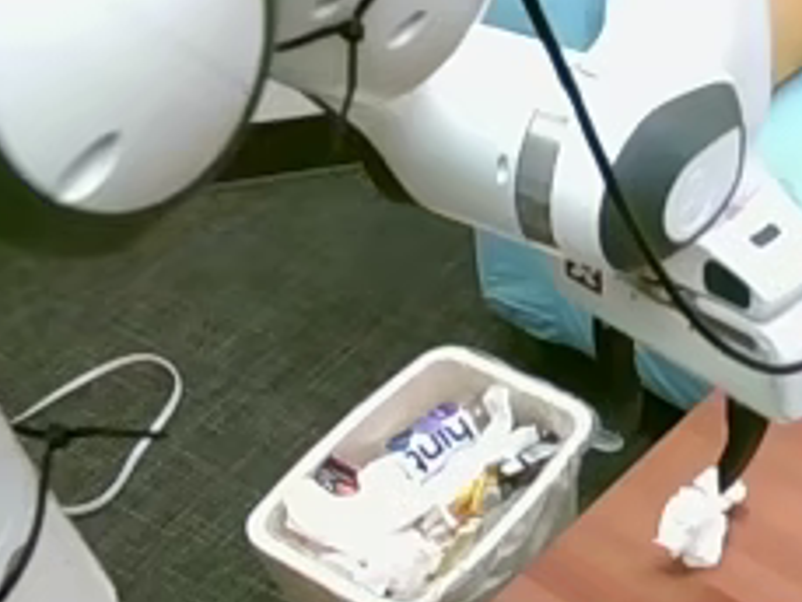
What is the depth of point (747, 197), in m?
0.737
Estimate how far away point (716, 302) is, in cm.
75.5
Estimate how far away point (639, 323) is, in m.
0.836
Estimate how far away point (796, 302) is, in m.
0.749
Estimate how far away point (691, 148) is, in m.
0.627
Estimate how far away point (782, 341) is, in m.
0.740
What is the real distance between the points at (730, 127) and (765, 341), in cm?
13.6
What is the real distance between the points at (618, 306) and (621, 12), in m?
0.228
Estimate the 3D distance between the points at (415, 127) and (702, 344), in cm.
22.8
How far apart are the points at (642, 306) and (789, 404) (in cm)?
11.6
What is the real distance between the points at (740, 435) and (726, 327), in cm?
8.2
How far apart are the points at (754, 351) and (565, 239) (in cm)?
16.5
